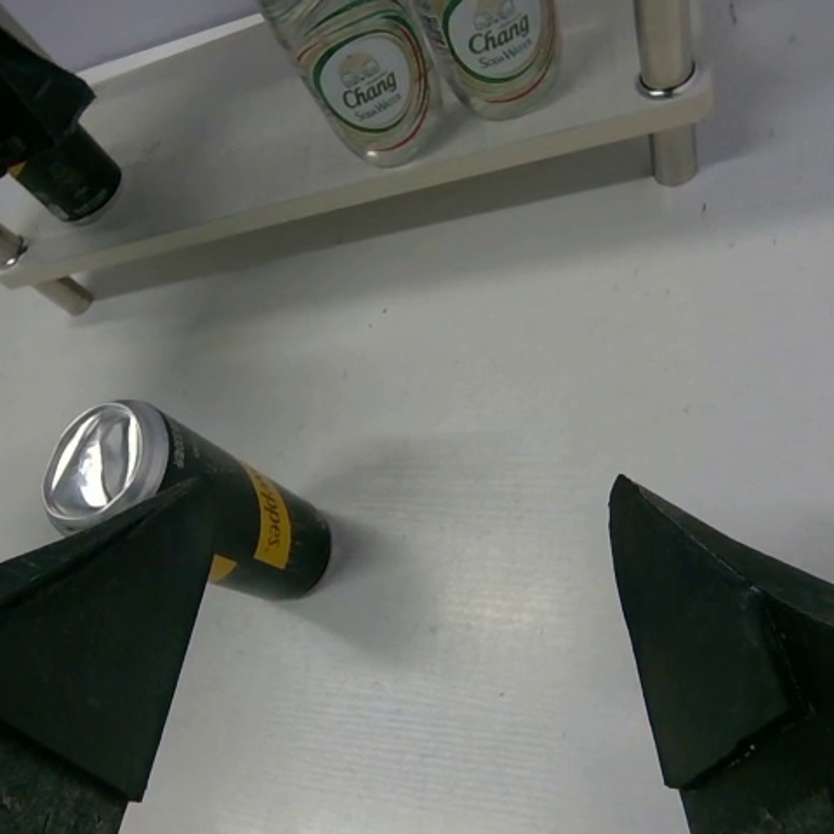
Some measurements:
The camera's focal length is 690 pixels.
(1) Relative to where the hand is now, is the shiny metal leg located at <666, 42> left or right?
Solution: right
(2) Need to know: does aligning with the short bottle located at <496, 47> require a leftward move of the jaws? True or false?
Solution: false
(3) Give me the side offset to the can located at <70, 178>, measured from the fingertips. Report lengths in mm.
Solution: left 236
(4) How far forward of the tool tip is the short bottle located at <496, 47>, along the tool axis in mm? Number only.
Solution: 263
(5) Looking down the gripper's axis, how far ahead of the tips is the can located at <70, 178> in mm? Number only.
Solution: 319
